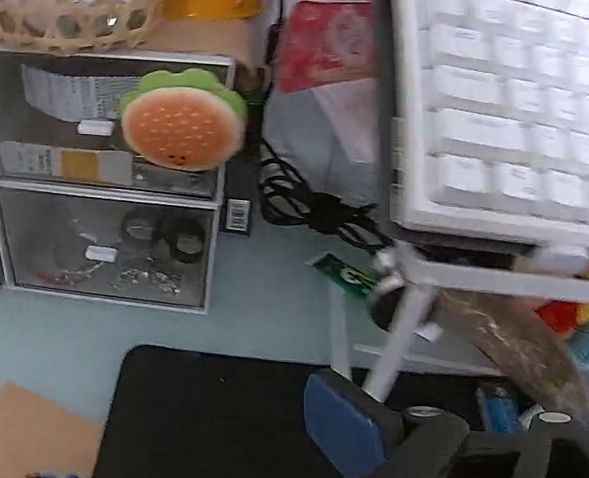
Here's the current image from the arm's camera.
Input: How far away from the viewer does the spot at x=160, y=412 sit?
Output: Around 34.2 cm.
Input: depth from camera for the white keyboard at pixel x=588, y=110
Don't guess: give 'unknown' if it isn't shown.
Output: Around 23.6 cm.
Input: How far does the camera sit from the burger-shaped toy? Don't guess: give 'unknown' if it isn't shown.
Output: Around 29.3 cm.
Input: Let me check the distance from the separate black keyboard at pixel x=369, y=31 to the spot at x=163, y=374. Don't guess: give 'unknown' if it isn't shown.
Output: unknown
